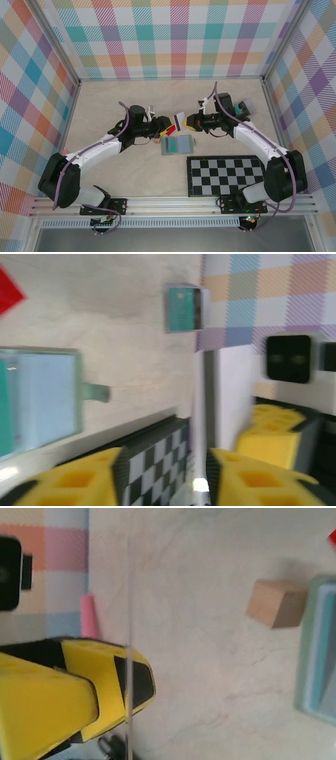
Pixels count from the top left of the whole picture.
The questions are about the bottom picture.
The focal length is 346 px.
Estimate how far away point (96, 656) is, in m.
0.17
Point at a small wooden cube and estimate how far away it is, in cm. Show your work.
Pixel: (275, 603)
Edge pixels: (250, 596), (303, 610)
Apparent size = √((303 - 250)² + (610 - 596)²) = 55 px
Physical size ≈ 4.0 cm
Distance from the camera = focal length · physical size / apparent size = 346 · 4.0 / 55 = 25.2 cm
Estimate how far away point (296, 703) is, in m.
0.28
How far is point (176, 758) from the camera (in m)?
0.45
